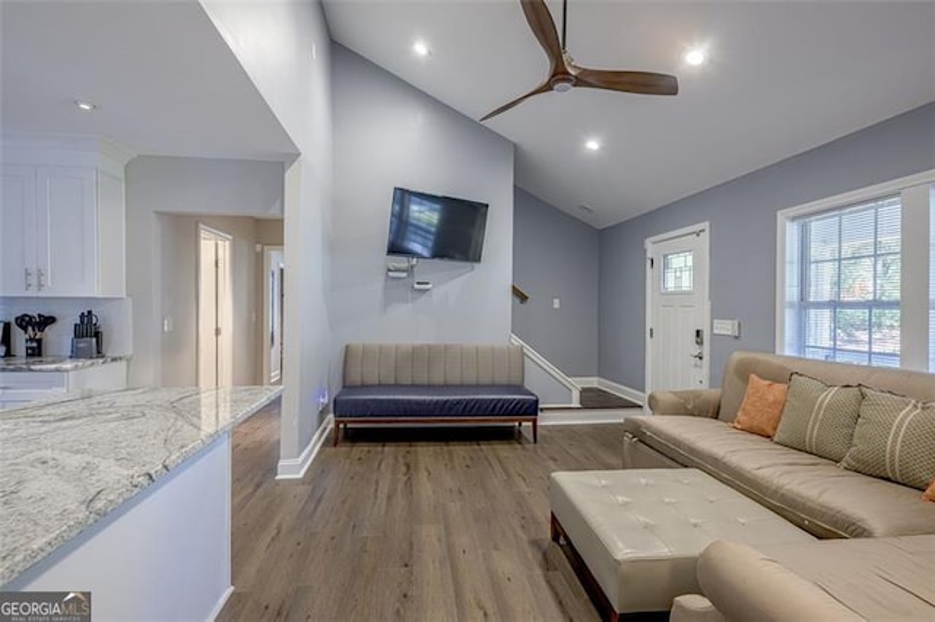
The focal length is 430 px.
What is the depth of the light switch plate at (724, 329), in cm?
396.1
